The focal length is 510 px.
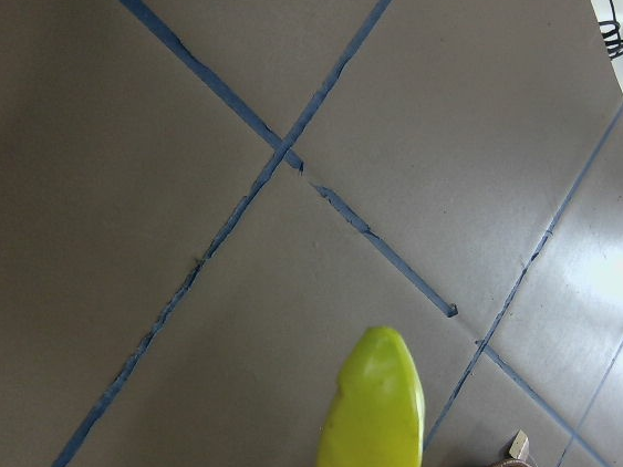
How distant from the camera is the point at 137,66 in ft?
1.080

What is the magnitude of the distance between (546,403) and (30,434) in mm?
716

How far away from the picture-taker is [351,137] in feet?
1.451

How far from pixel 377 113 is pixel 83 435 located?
344mm

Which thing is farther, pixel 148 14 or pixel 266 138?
pixel 266 138

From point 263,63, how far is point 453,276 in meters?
0.322

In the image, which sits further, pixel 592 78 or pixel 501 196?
pixel 592 78

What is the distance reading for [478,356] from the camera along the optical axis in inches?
25.23

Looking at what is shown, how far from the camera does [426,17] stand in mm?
462

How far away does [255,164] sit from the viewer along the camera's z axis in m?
0.394

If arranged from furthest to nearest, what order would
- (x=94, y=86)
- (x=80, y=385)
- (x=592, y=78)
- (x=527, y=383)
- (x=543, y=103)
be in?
(x=527, y=383) → (x=592, y=78) → (x=543, y=103) → (x=80, y=385) → (x=94, y=86)

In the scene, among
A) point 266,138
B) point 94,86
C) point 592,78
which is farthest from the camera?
point 592,78

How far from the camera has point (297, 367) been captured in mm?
467

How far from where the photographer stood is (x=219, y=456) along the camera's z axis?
1.438 feet

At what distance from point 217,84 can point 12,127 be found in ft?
0.431

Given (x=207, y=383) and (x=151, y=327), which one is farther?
(x=207, y=383)

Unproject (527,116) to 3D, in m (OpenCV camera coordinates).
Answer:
(0.245, -0.133, 0.584)

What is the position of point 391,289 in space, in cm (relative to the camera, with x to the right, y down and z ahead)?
(8.0, 5.6, 51.7)

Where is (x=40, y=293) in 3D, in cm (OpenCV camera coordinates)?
(-17.1, 3.8, 32.5)

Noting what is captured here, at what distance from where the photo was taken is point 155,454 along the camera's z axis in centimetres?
40.0

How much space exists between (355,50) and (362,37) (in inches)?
0.49

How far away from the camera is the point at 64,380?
0.346 meters

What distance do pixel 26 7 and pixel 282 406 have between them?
36.0cm
